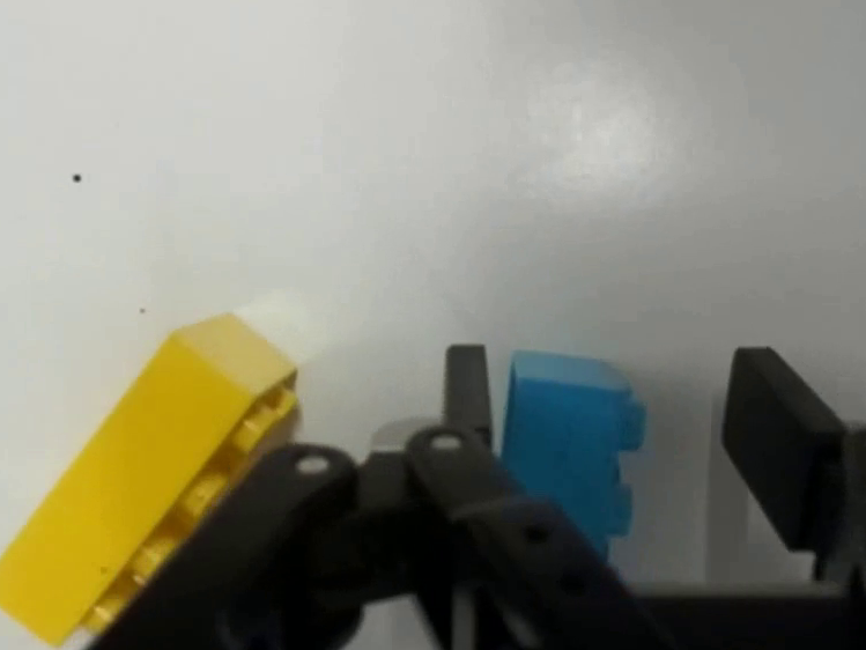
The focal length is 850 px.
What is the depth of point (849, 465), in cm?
11.8
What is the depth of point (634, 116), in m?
0.168
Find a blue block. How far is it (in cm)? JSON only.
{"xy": [562, 443], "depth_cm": 14.5}
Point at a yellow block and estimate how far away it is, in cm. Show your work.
Pixel: (134, 493)
Opposite edges: (28, 628), (259, 336)
Apparent span = √((259 - 28)² + (628 - 336)²) = 372 px
Actual span ≈ 6.9 cm
Depth = focal length × actual span / apparent span = 850 × 6.9 / 372 = 15.8 cm
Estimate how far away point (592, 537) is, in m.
0.148
